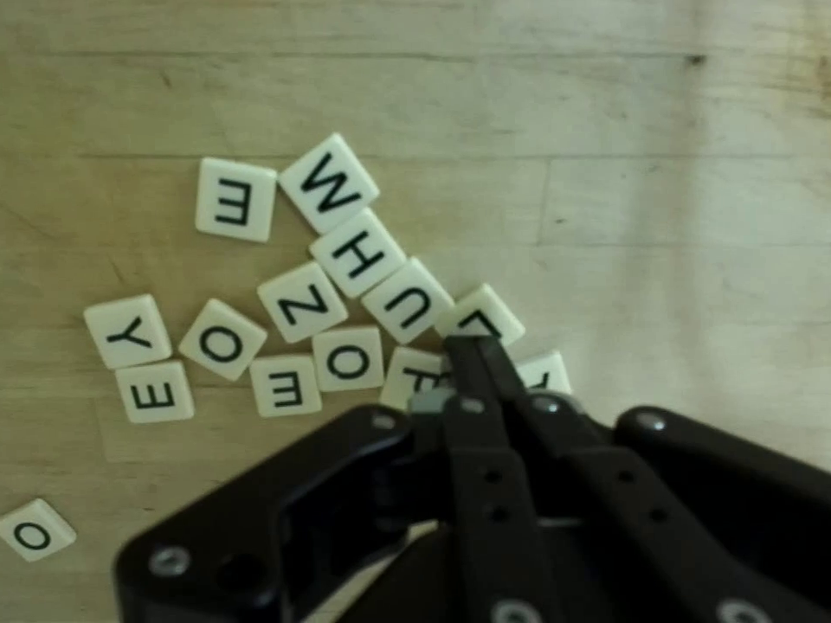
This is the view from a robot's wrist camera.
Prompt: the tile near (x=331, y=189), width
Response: about 2 centimetres

